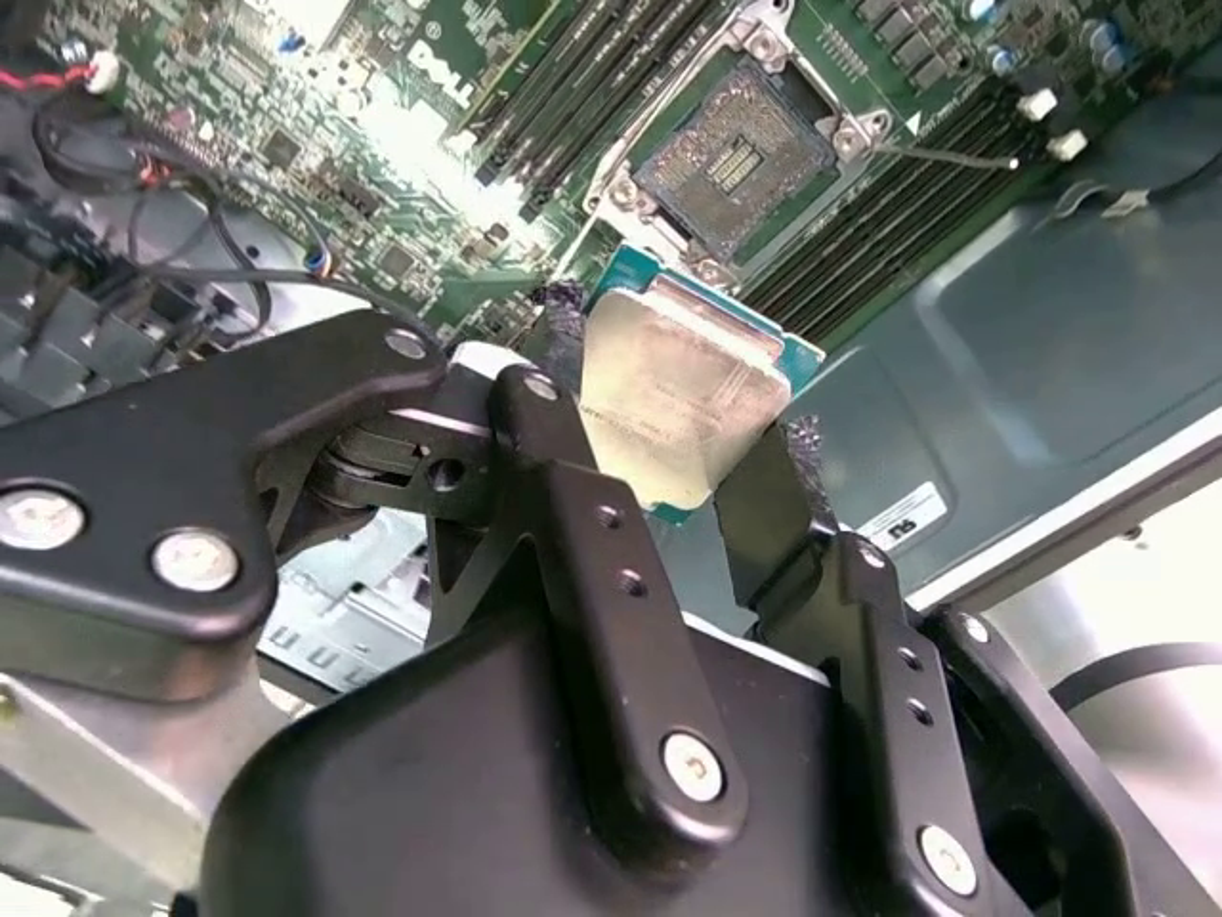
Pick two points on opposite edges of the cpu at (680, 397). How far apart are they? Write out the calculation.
True span ≈ 4.0 cm
Opposite edges: (583, 341), (755, 441)
Span in pixels = √((755 - 583)² + (441 - 341)²) = 199 px
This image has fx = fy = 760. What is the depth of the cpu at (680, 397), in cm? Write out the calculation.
Distance from the camera = focal length × true span / span in pixels = 760 × 4.0 / 199 = 15.3 cm
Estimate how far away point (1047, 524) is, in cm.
19.3
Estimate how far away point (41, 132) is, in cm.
27.6
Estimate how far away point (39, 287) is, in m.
0.244
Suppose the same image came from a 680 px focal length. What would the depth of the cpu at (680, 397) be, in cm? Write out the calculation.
Distance from the camera = focal length × true span / span in pixels = 680 × 4.0 / 199 = 13.7 cm
